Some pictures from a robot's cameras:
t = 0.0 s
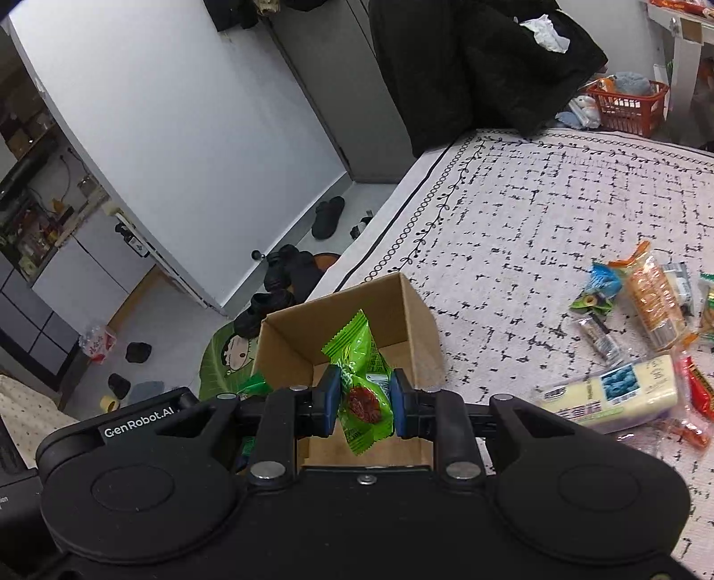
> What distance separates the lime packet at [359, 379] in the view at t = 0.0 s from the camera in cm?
12.8 centimeters, roughly.
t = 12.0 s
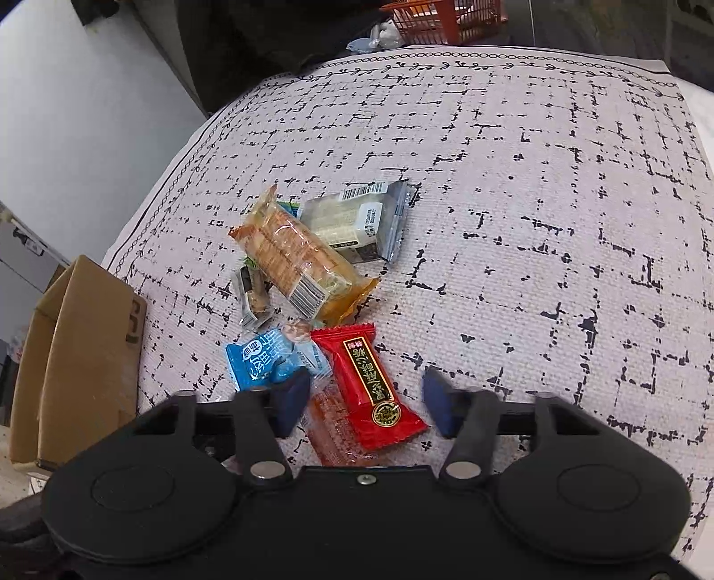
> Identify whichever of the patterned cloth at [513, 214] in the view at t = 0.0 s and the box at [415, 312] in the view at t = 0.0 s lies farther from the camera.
The patterned cloth lies farther out.
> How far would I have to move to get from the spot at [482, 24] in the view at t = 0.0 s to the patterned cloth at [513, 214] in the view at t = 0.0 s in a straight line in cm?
~33.7 centimeters
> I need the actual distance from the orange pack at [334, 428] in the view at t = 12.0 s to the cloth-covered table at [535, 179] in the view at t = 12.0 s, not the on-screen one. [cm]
18.9 centimeters or so.
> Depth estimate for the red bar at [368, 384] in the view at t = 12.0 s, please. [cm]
The red bar at [368, 384] in the view at t = 12.0 s sits about 13.3 centimeters away.
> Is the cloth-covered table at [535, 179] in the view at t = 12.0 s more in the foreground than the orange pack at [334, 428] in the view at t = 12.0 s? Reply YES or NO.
NO
